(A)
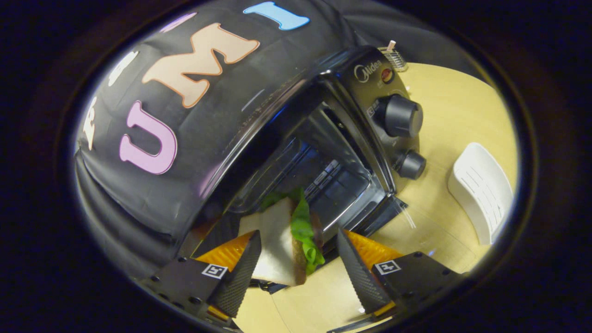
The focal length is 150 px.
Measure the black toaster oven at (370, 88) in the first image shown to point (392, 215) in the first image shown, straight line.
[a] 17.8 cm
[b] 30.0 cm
a
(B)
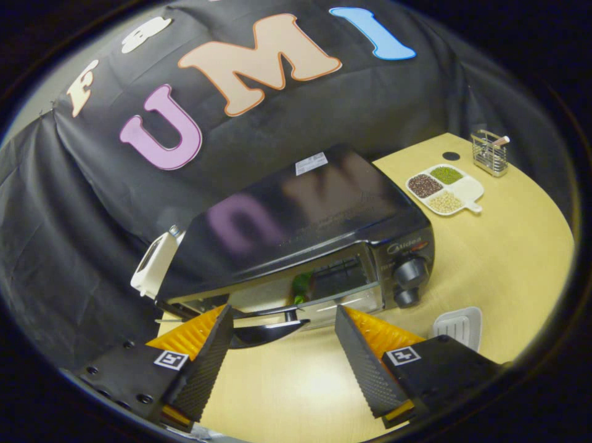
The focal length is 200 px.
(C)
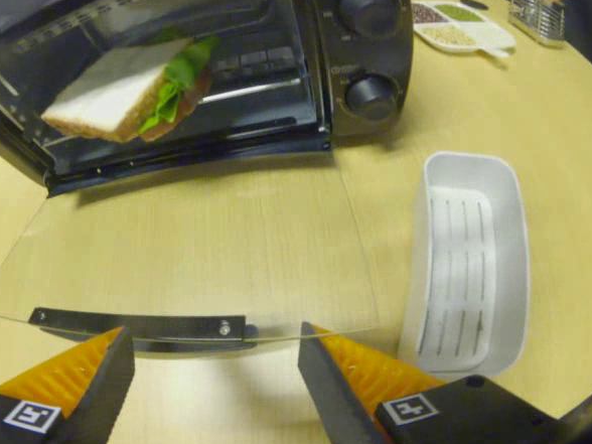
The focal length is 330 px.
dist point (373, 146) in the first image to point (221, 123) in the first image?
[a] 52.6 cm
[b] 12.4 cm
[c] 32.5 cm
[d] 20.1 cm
a
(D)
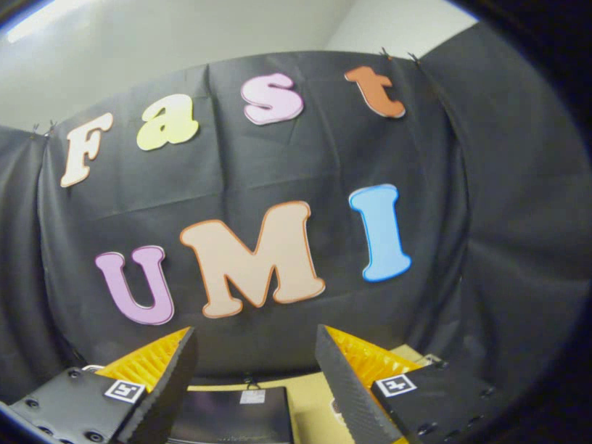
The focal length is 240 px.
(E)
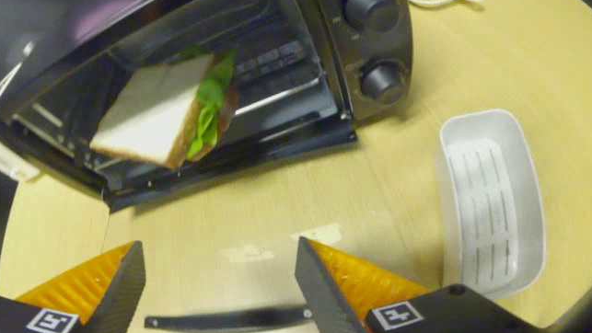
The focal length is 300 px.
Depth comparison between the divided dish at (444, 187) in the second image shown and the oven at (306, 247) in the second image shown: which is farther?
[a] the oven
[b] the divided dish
b
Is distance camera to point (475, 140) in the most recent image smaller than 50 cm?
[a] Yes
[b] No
a
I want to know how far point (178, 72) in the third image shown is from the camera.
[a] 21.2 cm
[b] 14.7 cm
a
